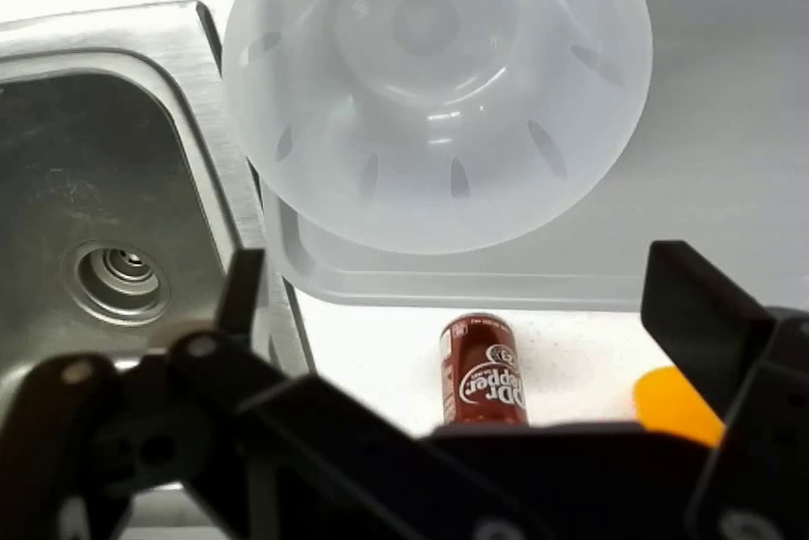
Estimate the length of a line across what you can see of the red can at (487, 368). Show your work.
Real size ≈ 5.2 cm
Edges: (442, 371), (517, 367)
Apparent size = √((517 − 442)² + (371 − 367)²) = 75 px
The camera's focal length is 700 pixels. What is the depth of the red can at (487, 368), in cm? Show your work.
Distance = focal length × real size / apparent size = 700 × 5.2 / 75 = 48.5 cm
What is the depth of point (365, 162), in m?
0.43
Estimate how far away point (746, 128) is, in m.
0.42
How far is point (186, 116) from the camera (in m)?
0.46
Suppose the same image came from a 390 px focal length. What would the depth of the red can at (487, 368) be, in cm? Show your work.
Distance = focal length × real size / apparent size = 390 × 5.2 / 75 = 27.0 cm
